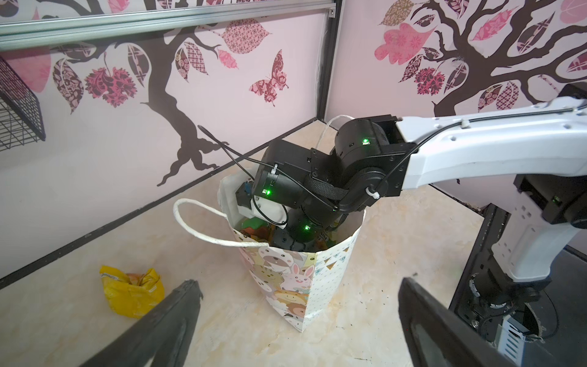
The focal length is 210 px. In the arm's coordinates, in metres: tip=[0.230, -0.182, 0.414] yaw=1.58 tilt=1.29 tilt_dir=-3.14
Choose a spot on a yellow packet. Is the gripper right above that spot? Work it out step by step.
Yellow packet: pixel (133, 293)
Going straight down, the gripper lands: below the image
Gap right in the image ≈ -0.296 m
Gap up in the image ≈ 0.109 m
Image right, in the arm's axes = (cos(yaw), sin(yaw)) = (cos(1.58), sin(1.58)) = (-0.009, 1.000)
Image up, in the arm's axes = (-sin(yaw), cos(yaw)) = (-1.000, -0.009)
Move = gap right · image right + gap up · image up = -0.296 · (-0.009, 1.000) + 0.109 · (-1.000, -0.009) = (-0.106, -0.297) m
New position = tip + move = (0.230, -0.182) + (-0.106, -0.297) = (0.124, -0.479) m
Distance to move = √((-0.106)² + (-0.297)²) = 0.315 m
Lined up (within 0.02 m)? 0.315 ≥ 0.02, so no
